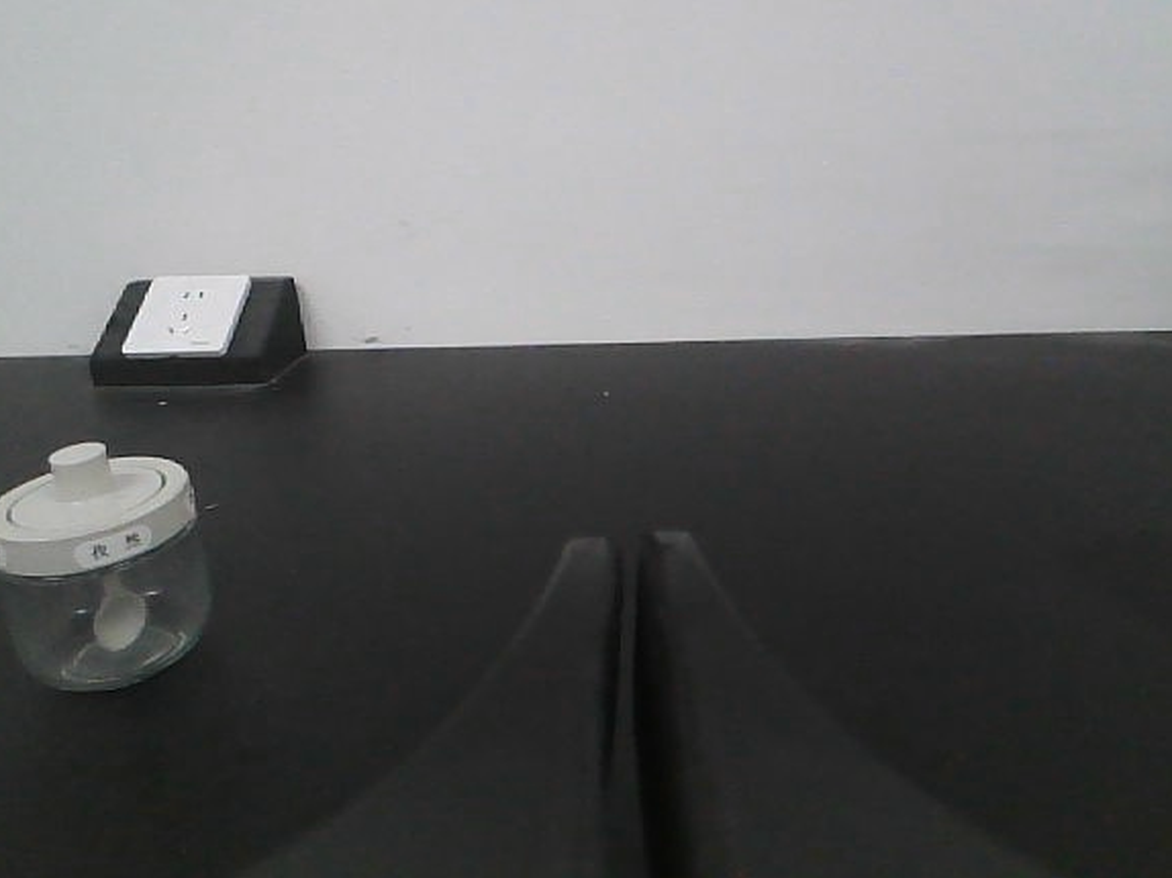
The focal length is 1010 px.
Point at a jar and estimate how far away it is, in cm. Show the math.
Position in the image: (92, 544)
Endpoints: (72, 445), (128, 682)
Size in the image = sqrt((128 - 72)**2 + (682 - 445)**2) = 244 px
Physical size ~ 10.4 cm
Depth = focal length * physical size / size in the image = 1010 * 10.4 / 244 = 43.0 cm
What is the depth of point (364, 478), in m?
0.64
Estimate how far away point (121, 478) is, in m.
0.45
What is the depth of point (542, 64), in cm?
81.3
